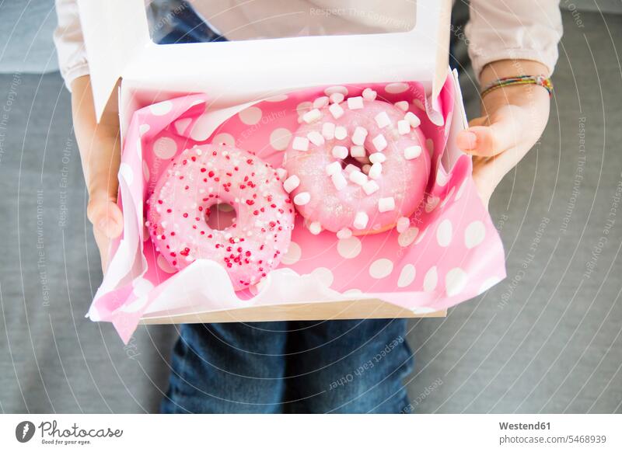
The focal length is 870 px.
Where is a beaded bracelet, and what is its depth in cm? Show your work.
Position in the image: (520, 81)
Edge pixels: (481, 92), (550, 81)
Size in the image = sqrt((550 - 481)^2 + (92 - 81)^2) = 70 px
True size: about 4.5 cm
Distance = focal length * true size / size in the image = 870 * 4.5 / 70 = 55.9 cm
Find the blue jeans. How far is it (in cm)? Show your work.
Position in the image: (289, 368)
Edge pixels: (170, 375), (410, 363)
Size in the image = sqrt((410 - 170)^2 + (375 - 363)^2) = 240 px
True size: about 16.5 cm
Distance = focal length * true size / size in the image = 870 * 16.5 / 240 = 59.8 cm
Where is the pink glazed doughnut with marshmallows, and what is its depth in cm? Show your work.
Position in the image: (358, 165)
Edge pixels: (302, 214), (415, 115)
Size in the image = sqrt((415 - 302)^2 + (214 - 115)^2) = 150 px
True size: about 9.4 cm
Distance = focal length * true size / size in the image = 870 * 9.4 / 150 = 54.5 cm
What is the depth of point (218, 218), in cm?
56.8
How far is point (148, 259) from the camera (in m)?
0.547
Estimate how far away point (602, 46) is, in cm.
67.5
